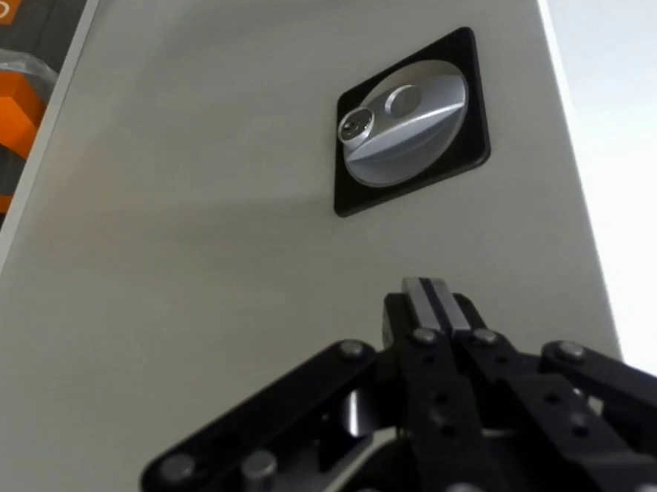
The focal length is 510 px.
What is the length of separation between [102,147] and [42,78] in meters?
0.27

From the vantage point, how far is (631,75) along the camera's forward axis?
2.336ft

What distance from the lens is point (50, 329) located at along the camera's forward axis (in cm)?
49.1

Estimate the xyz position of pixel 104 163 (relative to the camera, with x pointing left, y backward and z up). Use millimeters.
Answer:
(251, -567, 92)

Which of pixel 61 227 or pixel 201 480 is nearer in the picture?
pixel 201 480

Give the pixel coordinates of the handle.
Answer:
(410,126)

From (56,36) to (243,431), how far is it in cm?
88.2

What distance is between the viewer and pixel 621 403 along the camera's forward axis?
0.11 metres

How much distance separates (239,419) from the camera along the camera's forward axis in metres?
0.10

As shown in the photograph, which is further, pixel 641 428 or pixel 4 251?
pixel 4 251

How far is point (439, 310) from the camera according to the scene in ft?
0.47

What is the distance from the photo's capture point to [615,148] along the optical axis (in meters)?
0.65

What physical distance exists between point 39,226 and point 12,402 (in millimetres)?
216

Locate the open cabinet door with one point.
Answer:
(192, 281)

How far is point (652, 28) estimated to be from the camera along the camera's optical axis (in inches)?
29.68

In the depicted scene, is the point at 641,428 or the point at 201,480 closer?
the point at 201,480

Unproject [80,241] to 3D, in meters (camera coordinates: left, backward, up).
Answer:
(0.259, -0.527, 0.005)

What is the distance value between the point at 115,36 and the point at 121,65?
0.273 feet

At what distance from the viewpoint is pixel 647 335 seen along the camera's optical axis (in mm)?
540
